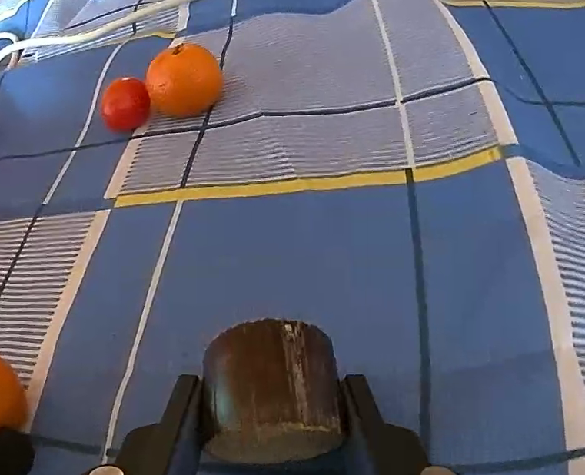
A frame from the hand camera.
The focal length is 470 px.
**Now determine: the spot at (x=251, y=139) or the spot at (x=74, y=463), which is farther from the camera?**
spot at (x=251, y=139)

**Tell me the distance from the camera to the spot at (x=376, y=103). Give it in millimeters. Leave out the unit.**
200

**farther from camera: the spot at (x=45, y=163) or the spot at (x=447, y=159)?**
spot at (x=45, y=163)

